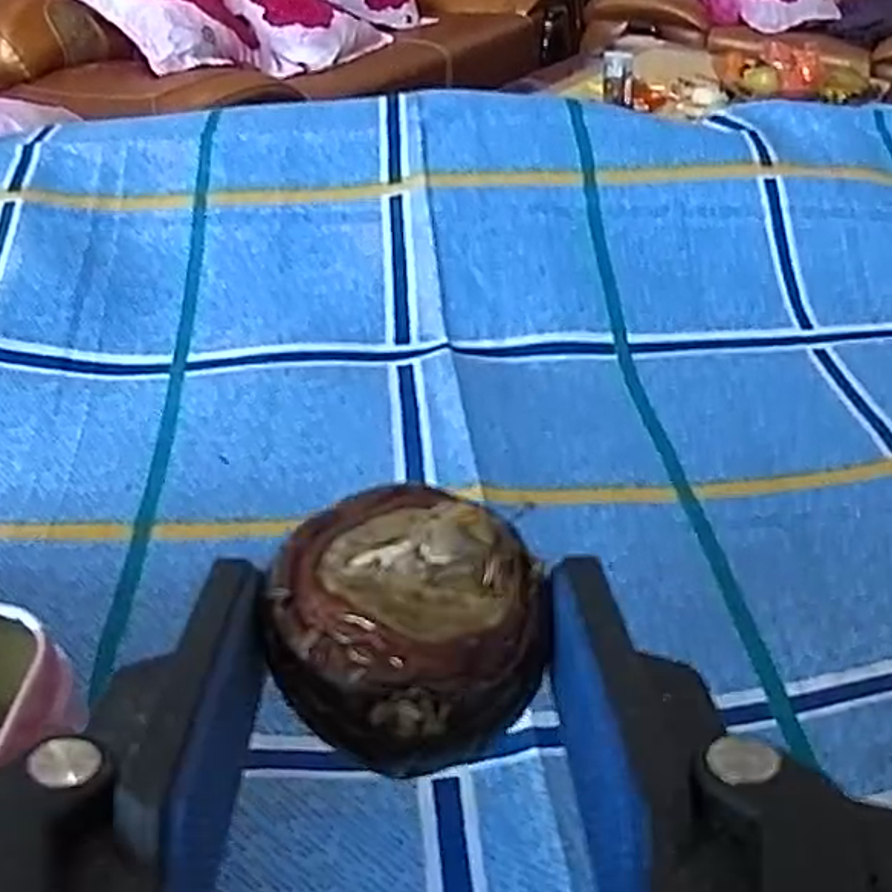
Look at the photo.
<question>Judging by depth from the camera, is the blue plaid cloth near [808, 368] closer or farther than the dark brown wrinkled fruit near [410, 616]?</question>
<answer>farther</answer>
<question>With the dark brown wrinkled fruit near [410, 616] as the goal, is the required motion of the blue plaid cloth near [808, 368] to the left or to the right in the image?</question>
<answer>left</answer>
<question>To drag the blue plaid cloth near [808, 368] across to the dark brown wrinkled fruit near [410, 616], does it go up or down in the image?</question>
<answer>down</answer>
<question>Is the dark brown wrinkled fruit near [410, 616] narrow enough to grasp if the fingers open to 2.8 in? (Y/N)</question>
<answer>Y</answer>
